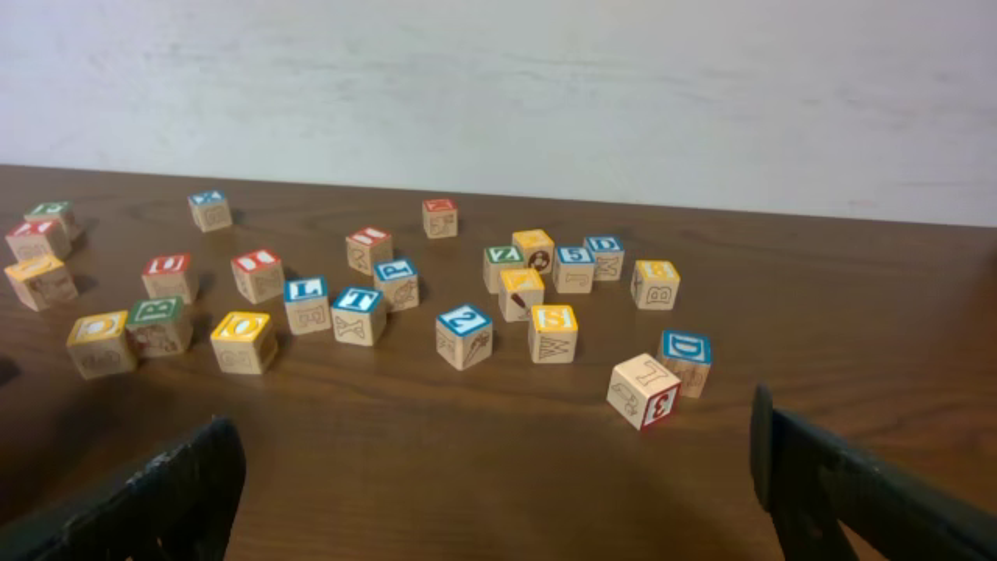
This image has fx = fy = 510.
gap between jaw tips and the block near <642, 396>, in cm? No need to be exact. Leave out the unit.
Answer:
22
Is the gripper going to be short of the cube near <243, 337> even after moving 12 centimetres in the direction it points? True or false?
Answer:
True
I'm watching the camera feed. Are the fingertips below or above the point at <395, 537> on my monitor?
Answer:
Above
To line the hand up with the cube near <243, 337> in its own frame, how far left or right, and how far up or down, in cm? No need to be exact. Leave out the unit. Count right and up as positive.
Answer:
-16, -10
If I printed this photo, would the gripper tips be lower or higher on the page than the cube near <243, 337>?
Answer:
Lower
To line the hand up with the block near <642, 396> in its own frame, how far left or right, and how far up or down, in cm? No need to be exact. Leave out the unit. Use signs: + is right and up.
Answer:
9, -11
